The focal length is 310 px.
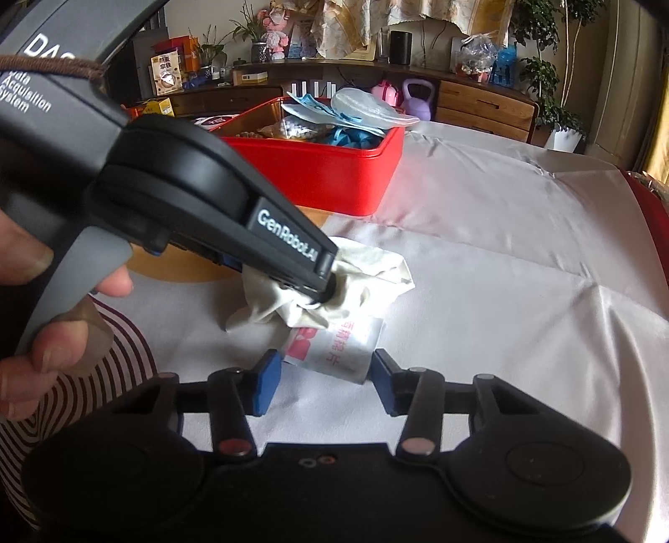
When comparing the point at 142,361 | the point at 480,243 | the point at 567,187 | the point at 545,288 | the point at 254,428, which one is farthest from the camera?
the point at 567,187

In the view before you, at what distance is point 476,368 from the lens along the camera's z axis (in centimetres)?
16.2

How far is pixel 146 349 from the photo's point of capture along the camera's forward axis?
16.8cm

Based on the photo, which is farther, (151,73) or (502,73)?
(151,73)

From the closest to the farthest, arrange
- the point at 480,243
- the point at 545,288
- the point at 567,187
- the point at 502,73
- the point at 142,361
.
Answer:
1. the point at 142,361
2. the point at 545,288
3. the point at 480,243
4. the point at 567,187
5. the point at 502,73

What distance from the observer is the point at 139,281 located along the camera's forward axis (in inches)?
8.23

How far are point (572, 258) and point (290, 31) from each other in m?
2.004

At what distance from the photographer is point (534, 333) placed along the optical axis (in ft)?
0.575

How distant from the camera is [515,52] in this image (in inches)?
42.52

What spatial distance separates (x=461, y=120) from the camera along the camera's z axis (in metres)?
1.287

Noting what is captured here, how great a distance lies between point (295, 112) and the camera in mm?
265

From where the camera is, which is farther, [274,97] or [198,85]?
[198,85]

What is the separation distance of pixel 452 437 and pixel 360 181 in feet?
0.644

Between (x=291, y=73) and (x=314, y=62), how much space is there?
227 millimetres

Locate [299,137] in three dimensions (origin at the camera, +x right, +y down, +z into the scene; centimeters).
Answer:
(-2.8, -14.7, 28.8)

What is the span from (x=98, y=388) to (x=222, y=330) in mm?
92

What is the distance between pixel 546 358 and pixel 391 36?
1.809 m

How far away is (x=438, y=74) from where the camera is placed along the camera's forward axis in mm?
1242

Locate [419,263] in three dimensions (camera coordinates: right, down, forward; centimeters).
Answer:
(6.6, -1.5, 21.8)

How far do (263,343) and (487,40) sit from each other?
172.6cm

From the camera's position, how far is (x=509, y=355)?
6.52 inches

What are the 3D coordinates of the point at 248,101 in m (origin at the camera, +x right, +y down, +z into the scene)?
(-0.463, -1.073, 1.564)
